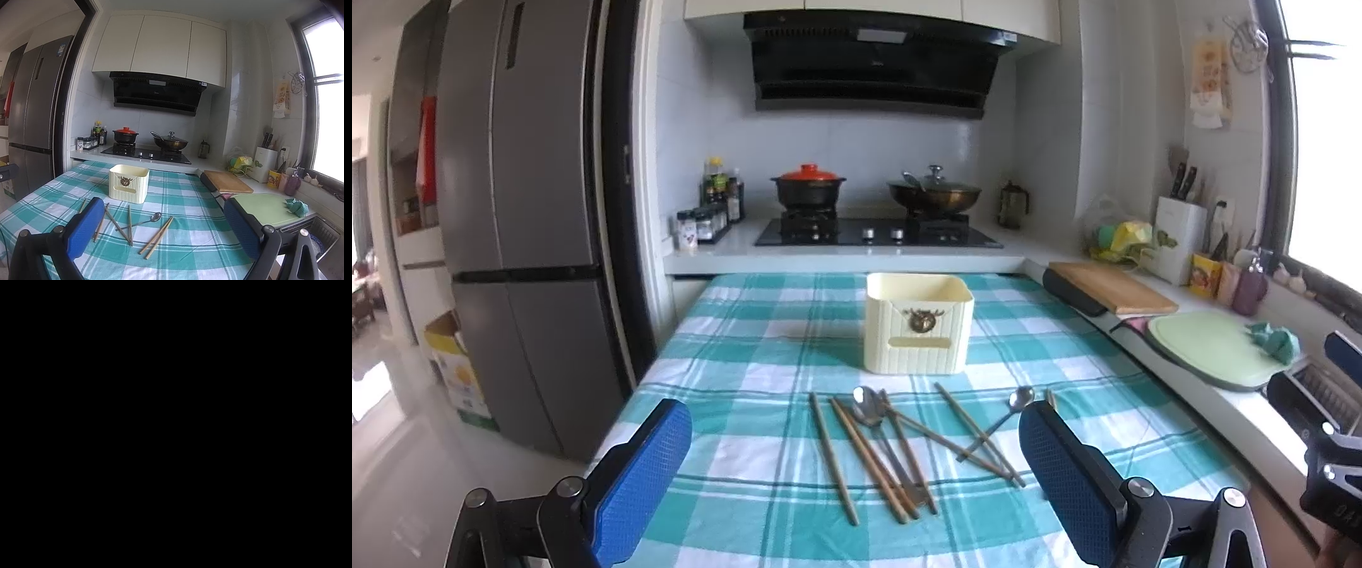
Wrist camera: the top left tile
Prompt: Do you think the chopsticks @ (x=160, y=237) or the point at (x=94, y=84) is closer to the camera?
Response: The chopsticks @ (x=160, y=237).

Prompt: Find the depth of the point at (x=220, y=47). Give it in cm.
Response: 120.4 cm.

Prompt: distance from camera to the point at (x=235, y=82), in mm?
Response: 1128 mm.

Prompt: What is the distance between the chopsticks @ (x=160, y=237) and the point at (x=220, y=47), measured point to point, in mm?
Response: 1585 mm.

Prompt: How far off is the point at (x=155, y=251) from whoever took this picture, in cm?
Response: 30.2 cm.

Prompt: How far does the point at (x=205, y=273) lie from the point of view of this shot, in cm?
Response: 23.4 cm.

